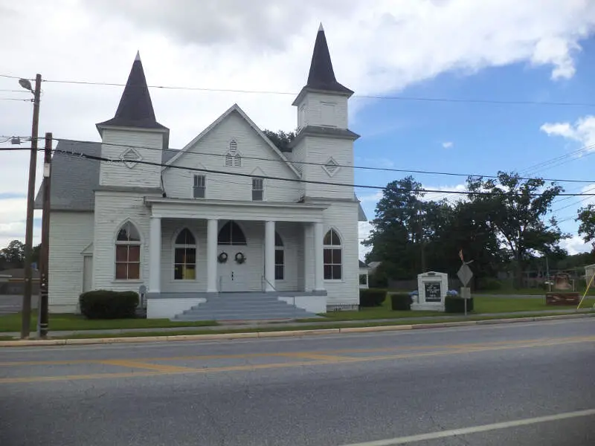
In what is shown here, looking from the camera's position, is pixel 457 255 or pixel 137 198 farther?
pixel 457 255

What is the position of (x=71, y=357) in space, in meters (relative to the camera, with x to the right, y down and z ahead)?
(-4.93, 2.92, 11.79)

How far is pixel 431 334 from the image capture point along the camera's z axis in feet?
54.7

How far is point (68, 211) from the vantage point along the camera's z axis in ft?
89.4

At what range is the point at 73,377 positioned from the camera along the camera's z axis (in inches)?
342

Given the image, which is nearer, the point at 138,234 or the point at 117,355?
the point at 117,355

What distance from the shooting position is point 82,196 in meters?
28.0

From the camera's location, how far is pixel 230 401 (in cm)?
705

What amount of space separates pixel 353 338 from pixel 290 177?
45.0 feet

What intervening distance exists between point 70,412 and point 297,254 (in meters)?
21.5

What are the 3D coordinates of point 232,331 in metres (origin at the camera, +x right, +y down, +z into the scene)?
(-2.09, 3.51, 17.44)

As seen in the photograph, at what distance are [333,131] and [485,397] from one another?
70.8ft

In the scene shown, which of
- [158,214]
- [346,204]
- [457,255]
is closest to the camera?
[158,214]

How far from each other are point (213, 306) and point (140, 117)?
976cm

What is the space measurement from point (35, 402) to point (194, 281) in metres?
19.1

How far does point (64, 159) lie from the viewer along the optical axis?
30359 mm

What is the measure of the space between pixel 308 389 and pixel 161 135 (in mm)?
20166

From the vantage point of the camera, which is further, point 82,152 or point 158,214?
point 82,152

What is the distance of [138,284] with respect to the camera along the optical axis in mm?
24781

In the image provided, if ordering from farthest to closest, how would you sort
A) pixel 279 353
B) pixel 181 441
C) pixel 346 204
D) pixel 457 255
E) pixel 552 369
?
pixel 457 255, pixel 346 204, pixel 279 353, pixel 552 369, pixel 181 441

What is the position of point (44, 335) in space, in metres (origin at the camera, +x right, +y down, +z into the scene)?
(-7.47, 3.33, 16.02)

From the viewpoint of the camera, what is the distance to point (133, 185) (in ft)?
82.3

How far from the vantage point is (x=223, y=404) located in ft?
22.7
